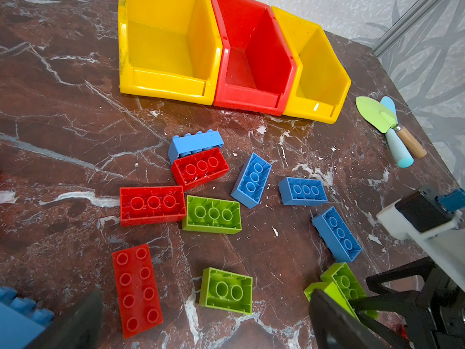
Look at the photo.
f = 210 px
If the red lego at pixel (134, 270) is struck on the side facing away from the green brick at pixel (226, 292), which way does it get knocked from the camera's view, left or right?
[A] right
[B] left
A

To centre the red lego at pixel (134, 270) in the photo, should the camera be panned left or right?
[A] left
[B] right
A

